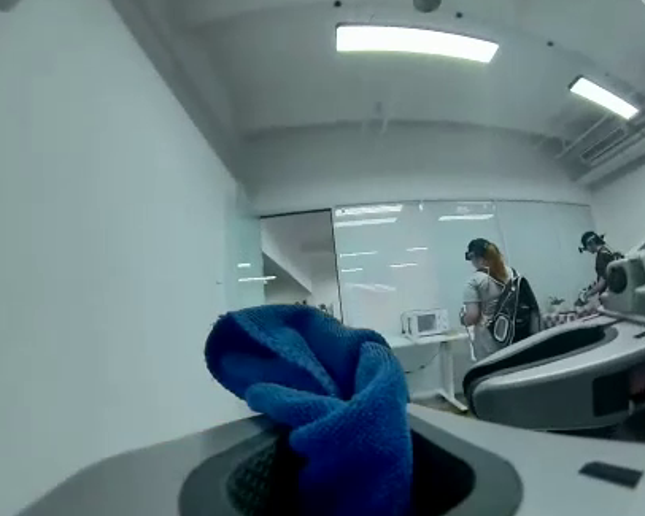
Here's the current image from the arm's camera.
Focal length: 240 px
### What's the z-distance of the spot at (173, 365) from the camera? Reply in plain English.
From the lens, the spot at (173, 365) is about 1144 millimeters away.

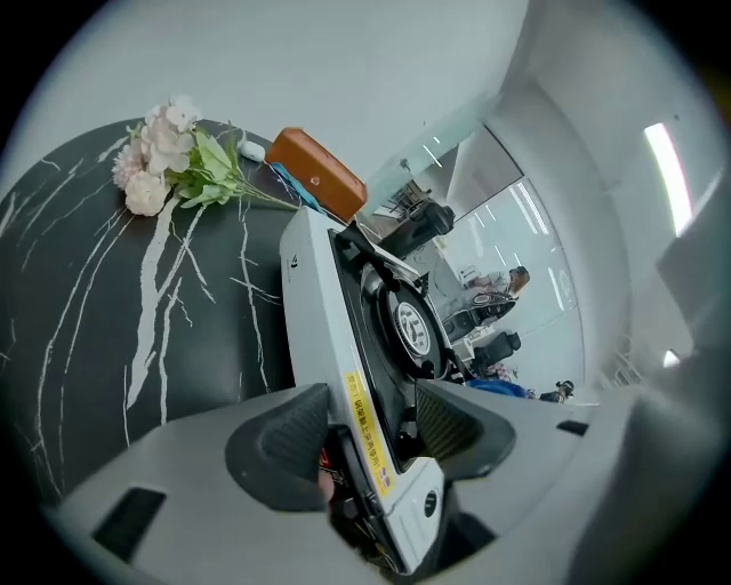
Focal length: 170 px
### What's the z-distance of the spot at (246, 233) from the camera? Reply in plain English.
From the lens, the spot at (246, 233) is about 183 millimeters away.

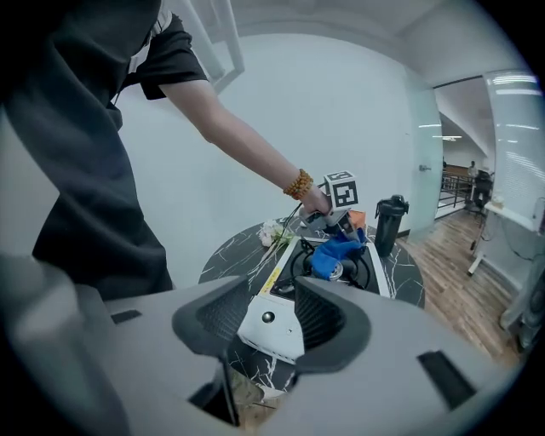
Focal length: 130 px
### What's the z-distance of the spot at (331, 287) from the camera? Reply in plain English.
From the lens, the spot at (331, 287) is about 80 millimeters away.

